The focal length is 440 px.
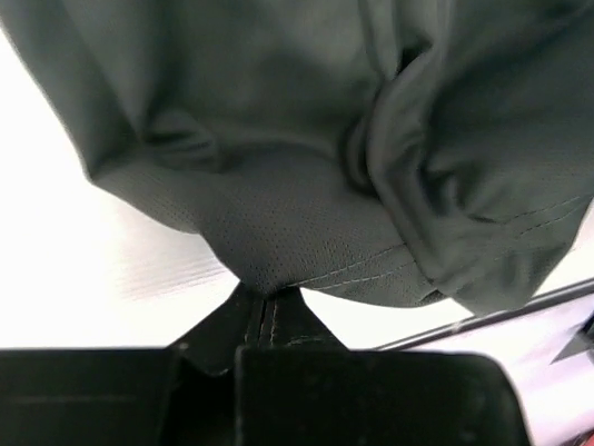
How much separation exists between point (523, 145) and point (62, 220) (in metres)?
0.181

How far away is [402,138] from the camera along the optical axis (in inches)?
6.70

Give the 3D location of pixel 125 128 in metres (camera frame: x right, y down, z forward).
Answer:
(-0.061, -0.034, 0.153)

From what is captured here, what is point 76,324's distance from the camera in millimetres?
215

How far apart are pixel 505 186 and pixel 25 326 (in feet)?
0.728

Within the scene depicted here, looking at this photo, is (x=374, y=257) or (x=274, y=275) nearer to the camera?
(x=274, y=275)

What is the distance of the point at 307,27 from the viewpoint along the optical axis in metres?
0.151

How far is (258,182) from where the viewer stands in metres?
0.156

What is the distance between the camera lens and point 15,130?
0.486ft

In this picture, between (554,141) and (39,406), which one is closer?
(39,406)

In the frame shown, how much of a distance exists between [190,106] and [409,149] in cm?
8.5

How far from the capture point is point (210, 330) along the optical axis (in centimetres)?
8.8

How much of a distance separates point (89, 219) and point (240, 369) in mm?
161

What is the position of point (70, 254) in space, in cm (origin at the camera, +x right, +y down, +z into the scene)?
(-9.9, 1.4, 18.8)

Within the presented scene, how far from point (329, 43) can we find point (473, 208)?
0.261 ft

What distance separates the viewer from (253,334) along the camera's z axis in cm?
8.7

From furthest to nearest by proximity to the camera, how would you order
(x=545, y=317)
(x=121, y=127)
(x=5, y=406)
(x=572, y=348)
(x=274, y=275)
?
(x=572, y=348) > (x=545, y=317) > (x=121, y=127) > (x=274, y=275) > (x=5, y=406)

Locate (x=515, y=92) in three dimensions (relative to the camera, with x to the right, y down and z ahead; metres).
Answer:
(0.084, -0.050, 0.168)

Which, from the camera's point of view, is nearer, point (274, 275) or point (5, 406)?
point (5, 406)

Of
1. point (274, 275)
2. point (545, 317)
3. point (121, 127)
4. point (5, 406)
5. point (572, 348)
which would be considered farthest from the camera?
point (572, 348)

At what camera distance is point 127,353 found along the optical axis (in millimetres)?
35

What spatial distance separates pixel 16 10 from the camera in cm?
12.4

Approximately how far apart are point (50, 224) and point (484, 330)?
0.299m
